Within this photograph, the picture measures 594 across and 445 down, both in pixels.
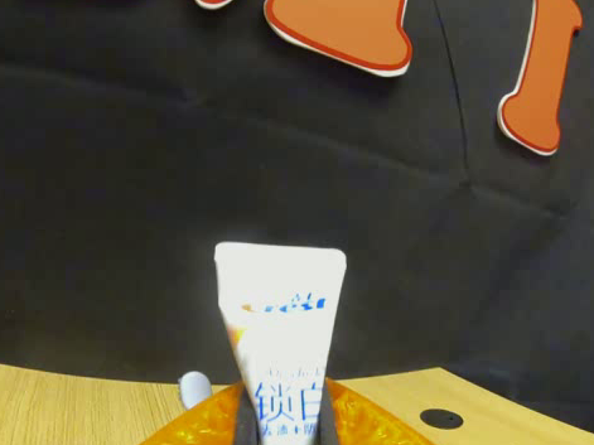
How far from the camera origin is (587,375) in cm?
74.4

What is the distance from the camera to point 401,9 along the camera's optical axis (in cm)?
36.9

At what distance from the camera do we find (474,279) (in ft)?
1.791

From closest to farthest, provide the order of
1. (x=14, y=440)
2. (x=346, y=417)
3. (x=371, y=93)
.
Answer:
1. (x=346, y=417)
2. (x=14, y=440)
3. (x=371, y=93)

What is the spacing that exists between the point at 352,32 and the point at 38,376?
53.4cm

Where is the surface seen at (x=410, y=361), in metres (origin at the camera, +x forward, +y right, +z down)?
(0.558, 0.171, 0.237)

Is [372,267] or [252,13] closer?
[252,13]

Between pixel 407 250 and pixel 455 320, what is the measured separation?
18.7 centimetres

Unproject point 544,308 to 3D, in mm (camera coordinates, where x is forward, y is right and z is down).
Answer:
(656, 475, 191)

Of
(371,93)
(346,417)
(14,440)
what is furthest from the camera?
(371,93)

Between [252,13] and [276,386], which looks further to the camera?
[252,13]

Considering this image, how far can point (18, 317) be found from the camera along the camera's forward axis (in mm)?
323

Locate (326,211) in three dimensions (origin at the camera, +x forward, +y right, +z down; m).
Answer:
(0.409, 0.030, -0.013)

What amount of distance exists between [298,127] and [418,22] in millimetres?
201

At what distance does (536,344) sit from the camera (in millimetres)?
688

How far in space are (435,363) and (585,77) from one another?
0.619m

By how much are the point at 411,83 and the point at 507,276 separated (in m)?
0.384

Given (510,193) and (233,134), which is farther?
(510,193)

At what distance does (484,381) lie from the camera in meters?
0.647

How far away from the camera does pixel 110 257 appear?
34.7 cm

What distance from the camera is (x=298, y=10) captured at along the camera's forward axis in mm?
330

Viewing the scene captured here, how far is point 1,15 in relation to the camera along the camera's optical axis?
0.228 meters

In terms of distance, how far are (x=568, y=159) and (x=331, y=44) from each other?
1.572ft
